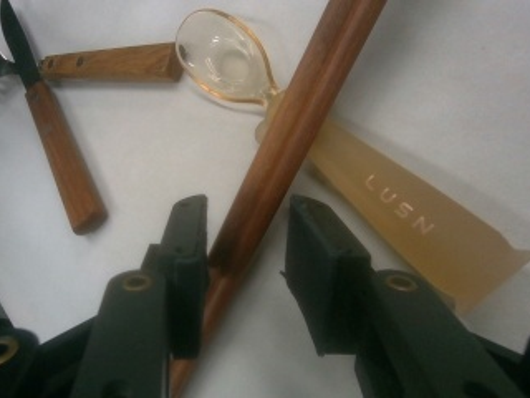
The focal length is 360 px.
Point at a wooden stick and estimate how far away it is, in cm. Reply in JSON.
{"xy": [270, 168], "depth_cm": 10.5}
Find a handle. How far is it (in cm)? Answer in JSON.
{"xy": [85, 208], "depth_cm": 15.6}
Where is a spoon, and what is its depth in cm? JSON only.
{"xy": [433, 231], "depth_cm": 8.1}
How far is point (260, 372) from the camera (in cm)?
11.1
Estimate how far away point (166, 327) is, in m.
0.06
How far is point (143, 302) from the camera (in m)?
0.06
